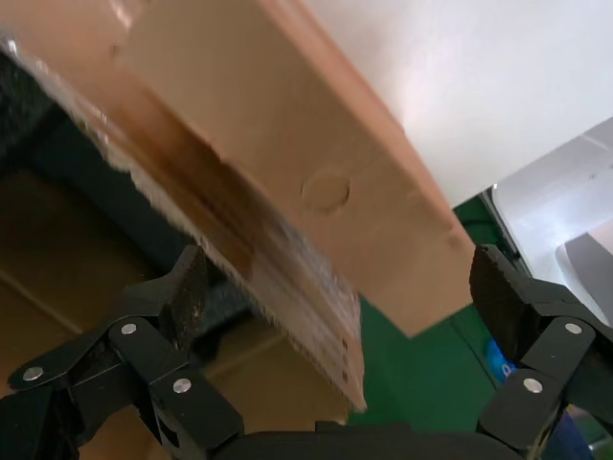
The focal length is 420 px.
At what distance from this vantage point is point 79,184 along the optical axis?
495mm

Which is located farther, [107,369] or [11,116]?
[11,116]

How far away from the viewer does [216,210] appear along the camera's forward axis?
0.272 meters

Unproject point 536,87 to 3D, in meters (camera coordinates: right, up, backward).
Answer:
(0.219, 0.135, -0.396)

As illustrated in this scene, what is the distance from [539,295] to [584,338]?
0.88 inches

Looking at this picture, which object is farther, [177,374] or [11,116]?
[11,116]

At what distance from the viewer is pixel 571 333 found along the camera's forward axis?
0.102 metres

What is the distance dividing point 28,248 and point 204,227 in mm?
330

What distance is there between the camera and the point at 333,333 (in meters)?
0.336

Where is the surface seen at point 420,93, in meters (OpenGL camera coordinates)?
(0.109, 0.130, -0.397)

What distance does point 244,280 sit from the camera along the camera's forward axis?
0.259 m

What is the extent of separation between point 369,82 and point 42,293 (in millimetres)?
417

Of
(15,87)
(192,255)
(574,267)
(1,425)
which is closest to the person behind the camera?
(1,425)

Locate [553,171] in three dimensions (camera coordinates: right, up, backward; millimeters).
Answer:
(515, 123, -868)

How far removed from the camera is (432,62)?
383 millimetres

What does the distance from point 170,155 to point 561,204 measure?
0.917 metres

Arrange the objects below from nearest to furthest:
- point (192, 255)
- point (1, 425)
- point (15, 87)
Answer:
point (1, 425) → point (192, 255) → point (15, 87)

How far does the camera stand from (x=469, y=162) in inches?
17.17

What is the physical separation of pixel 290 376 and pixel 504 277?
0.462 m

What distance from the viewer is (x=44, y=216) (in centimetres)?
48.3

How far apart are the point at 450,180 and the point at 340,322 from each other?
20.4cm

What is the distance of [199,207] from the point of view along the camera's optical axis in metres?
0.255

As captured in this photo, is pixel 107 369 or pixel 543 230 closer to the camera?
pixel 107 369
